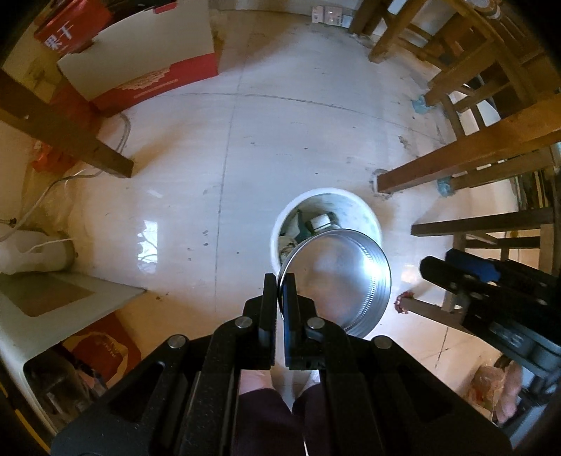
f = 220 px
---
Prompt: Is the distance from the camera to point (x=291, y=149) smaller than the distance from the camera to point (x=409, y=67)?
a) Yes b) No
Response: a

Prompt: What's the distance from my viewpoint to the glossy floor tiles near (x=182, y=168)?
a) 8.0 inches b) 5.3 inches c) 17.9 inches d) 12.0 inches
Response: c

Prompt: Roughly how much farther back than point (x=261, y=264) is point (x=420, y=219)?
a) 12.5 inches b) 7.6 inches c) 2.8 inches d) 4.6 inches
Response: c

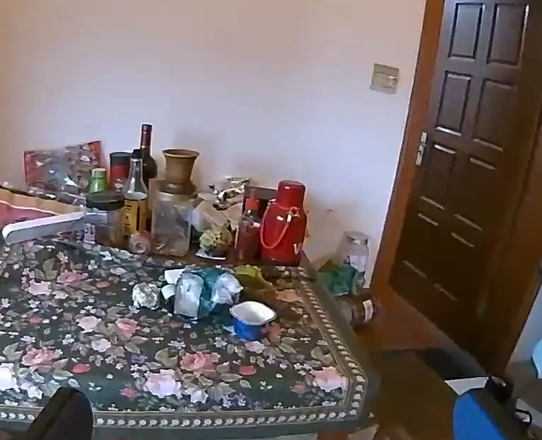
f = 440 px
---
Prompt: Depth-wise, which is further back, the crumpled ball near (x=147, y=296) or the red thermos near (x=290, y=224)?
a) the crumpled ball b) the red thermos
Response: b

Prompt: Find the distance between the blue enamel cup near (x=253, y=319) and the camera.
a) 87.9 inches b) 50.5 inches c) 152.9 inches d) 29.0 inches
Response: d

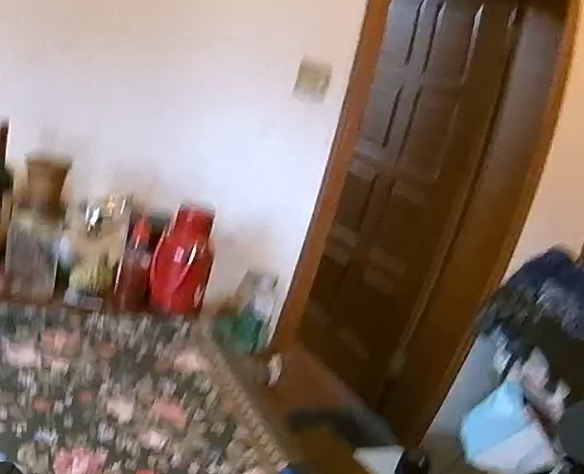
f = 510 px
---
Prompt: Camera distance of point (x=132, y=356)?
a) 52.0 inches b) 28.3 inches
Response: b

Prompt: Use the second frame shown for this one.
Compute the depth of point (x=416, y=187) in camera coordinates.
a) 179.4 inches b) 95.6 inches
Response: b

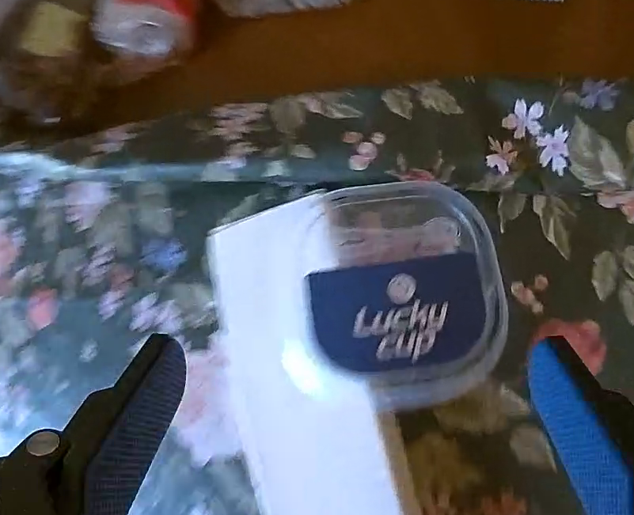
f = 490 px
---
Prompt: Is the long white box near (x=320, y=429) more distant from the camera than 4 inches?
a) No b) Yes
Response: b

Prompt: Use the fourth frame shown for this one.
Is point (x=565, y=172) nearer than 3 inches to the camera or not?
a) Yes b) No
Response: b

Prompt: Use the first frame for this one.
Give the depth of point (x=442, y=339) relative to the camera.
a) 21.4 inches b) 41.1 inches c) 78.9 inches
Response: a

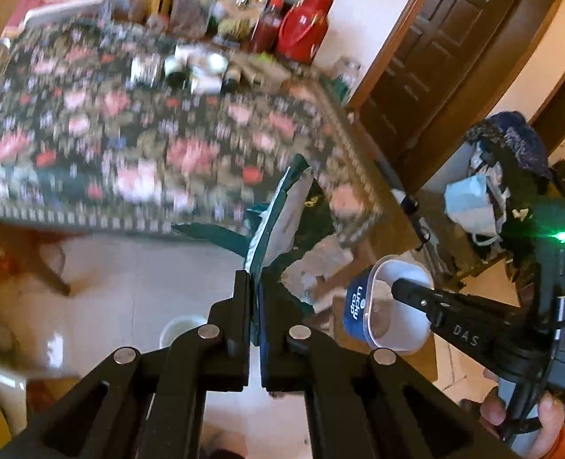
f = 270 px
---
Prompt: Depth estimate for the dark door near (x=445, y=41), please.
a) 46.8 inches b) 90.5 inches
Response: a

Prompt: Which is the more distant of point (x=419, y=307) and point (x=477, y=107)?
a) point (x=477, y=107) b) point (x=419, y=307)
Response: a

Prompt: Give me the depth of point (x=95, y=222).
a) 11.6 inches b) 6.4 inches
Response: a

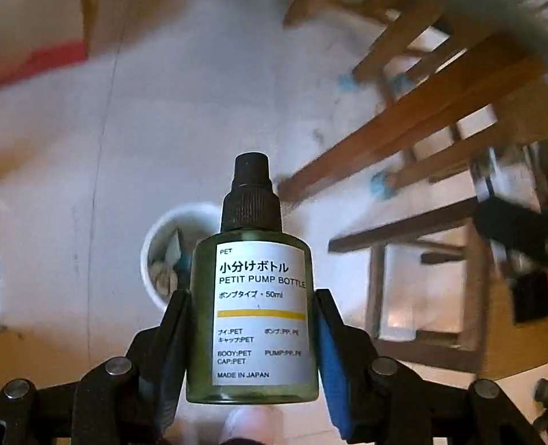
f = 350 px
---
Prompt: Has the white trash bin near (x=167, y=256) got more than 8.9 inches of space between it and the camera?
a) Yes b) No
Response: a

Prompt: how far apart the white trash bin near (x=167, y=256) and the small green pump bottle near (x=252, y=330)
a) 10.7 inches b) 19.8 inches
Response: b

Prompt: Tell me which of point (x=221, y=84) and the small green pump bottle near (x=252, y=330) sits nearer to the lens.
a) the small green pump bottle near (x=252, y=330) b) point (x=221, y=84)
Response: a

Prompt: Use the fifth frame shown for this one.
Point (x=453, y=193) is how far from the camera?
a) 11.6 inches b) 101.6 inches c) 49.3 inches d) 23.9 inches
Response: c

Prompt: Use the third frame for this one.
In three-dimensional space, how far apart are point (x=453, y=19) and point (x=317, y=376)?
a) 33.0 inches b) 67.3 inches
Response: b

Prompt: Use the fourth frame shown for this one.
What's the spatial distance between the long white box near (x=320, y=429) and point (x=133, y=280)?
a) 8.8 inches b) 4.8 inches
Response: b

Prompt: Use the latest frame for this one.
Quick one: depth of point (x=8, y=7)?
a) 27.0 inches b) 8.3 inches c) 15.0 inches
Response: c

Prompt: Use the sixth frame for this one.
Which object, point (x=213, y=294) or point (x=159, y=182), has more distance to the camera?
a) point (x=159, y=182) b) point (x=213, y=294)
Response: a

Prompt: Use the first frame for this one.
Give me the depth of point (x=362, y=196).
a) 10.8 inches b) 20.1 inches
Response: b

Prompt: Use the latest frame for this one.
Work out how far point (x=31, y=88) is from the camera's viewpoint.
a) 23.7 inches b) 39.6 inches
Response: a

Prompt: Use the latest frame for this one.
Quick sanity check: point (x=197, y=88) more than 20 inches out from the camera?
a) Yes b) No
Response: a

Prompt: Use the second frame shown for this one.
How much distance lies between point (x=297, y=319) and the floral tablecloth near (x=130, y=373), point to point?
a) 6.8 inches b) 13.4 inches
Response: b

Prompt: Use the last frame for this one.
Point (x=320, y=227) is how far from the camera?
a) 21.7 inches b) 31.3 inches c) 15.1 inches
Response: b

